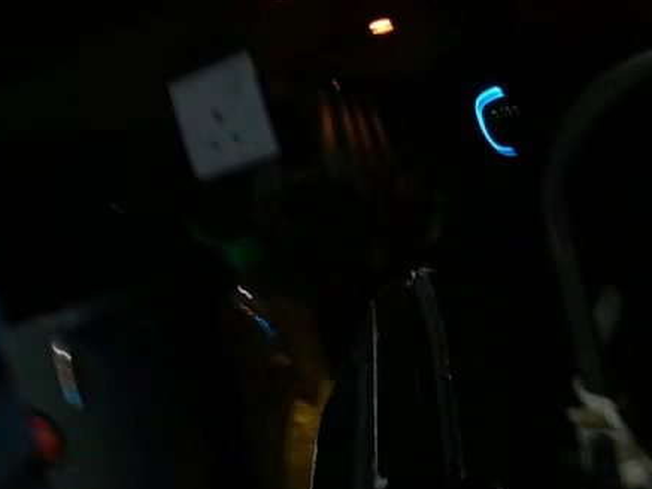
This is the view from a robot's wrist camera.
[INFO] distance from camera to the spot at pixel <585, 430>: 33.8 cm
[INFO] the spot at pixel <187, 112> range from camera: 48.4 cm
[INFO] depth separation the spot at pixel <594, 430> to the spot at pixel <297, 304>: 8.6 cm
